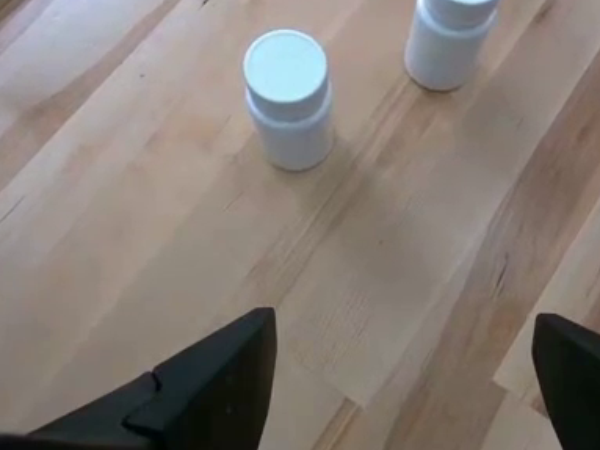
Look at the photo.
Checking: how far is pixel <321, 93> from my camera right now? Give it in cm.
roughly 22.3 cm
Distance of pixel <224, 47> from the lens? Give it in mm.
roughly 307 mm
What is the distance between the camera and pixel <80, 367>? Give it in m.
roughly 0.259 m
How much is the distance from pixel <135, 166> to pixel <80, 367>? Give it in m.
roughly 0.106 m
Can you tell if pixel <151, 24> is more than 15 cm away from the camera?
yep
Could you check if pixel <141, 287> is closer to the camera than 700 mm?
yep
